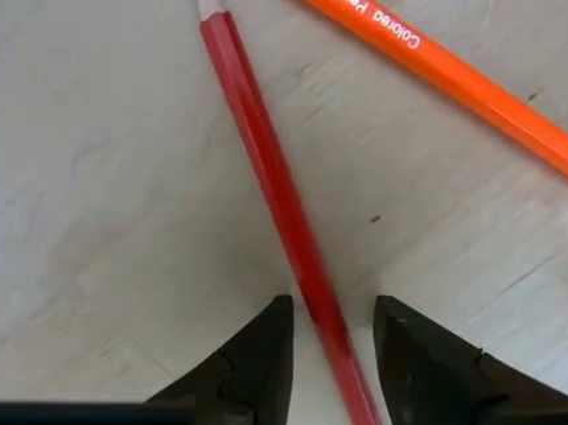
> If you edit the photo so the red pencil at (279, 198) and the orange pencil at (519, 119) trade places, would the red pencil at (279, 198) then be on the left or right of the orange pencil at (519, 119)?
right
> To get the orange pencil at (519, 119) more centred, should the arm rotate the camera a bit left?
no
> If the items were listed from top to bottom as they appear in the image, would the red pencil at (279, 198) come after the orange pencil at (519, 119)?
yes
